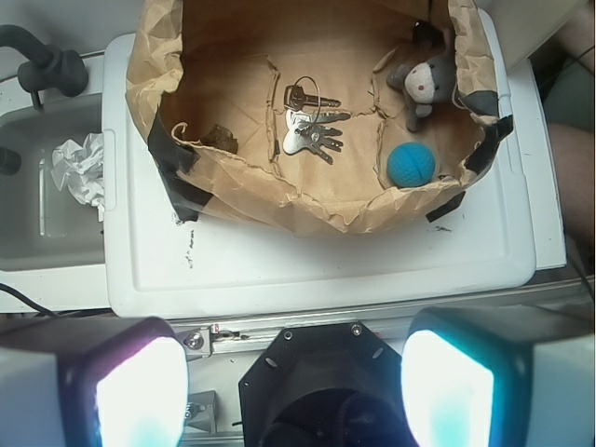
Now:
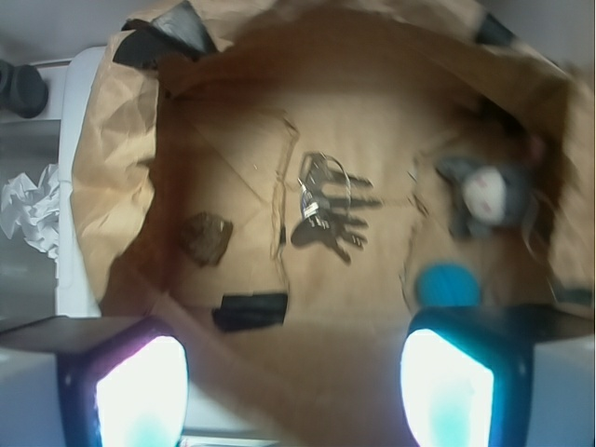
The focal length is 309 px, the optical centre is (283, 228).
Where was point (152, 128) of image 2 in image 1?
[179, 35]
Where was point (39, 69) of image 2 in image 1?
[81, 58]
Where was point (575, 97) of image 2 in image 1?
out of view
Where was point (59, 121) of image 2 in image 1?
[100, 94]
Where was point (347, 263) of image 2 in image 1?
[330, 162]
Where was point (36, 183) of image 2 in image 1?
[81, 145]
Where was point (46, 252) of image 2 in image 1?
[90, 202]
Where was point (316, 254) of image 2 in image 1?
[304, 159]
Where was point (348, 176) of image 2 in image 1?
[320, 97]
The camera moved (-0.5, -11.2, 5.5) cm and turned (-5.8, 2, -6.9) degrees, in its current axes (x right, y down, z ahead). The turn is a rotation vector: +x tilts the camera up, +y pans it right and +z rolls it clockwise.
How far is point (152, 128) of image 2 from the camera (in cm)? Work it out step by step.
In image 1: (179, 35)
Lens distortion: too large to triangulate
Depth by eye ~ 12.2 cm
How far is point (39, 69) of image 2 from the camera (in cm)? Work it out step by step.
In image 1: (81, 58)
Lens distortion: too large to triangulate
Depth by eye ~ 24.0 cm
